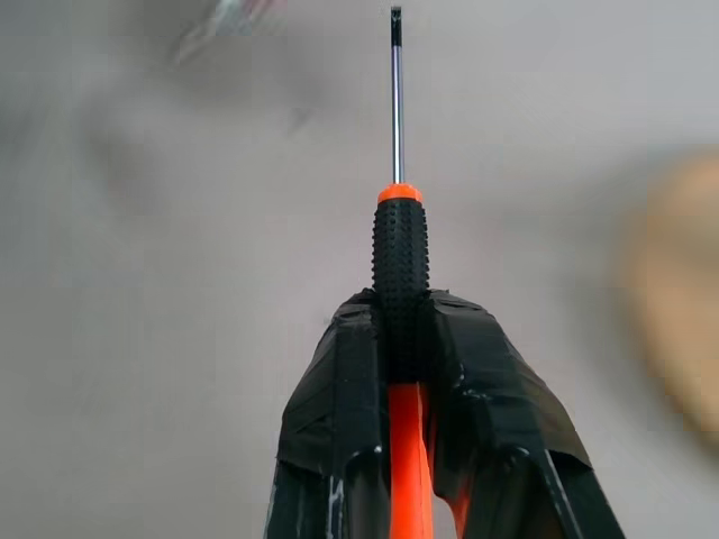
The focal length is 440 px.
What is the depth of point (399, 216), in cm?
9.7
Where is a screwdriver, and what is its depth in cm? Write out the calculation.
Location: (400, 257)
Opposite edges: (373, 273), (427, 272)
Size in pixels = √((427 - 373)² + (273 - 272)²) = 54 px
Real size ≈ 1.2 cm
Depth = focal length × real size / size in pixels = 440 × 1.2 / 54 = 9.8 cm
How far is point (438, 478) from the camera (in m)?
0.07
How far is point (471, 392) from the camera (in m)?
0.06
